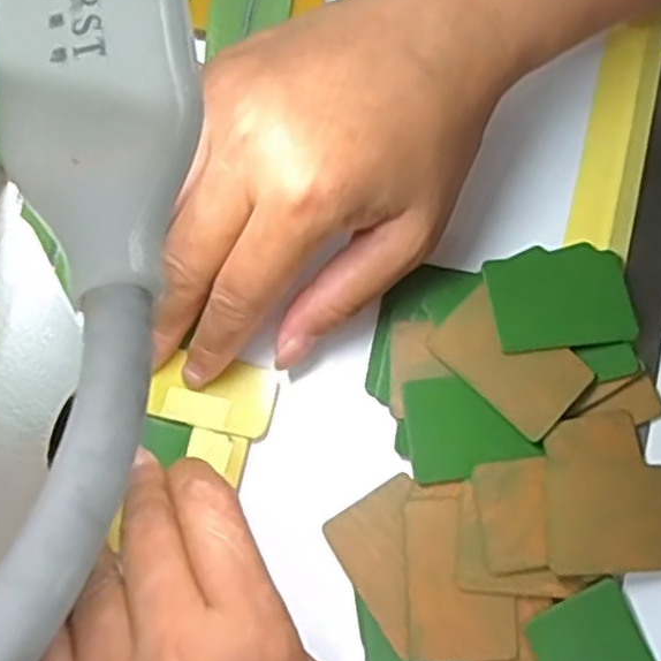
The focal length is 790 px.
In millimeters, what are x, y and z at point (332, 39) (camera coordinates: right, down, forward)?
(1, -89, 238)

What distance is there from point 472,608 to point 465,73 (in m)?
0.170

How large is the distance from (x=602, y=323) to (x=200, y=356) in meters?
0.141

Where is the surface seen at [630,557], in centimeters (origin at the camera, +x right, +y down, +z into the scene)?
(9.9, 7.5, 26.1)

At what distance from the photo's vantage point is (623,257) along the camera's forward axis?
29.1cm

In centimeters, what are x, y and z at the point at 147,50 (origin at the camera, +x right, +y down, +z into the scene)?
(-2.6, -4.0, 11.3)

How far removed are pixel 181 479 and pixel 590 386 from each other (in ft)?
0.469

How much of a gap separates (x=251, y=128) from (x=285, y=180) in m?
0.018

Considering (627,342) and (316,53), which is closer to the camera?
(316,53)

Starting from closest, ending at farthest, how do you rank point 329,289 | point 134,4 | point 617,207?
point 134,4 < point 329,289 < point 617,207

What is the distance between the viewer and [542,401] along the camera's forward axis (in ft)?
0.886

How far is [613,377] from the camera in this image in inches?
10.85

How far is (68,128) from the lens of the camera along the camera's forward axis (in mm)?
104

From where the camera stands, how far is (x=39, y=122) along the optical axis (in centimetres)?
10.5

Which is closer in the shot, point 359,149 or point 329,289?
point 359,149

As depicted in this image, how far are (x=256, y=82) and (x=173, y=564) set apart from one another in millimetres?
137

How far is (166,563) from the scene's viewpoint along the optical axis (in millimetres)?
216

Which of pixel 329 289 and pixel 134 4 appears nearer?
pixel 134 4

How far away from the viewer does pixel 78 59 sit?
0.358 ft

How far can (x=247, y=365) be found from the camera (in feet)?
0.925

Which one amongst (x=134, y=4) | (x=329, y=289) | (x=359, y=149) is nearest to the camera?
(x=134, y=4)

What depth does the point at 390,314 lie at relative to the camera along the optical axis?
0.288 m

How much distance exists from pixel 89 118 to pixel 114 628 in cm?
15.2
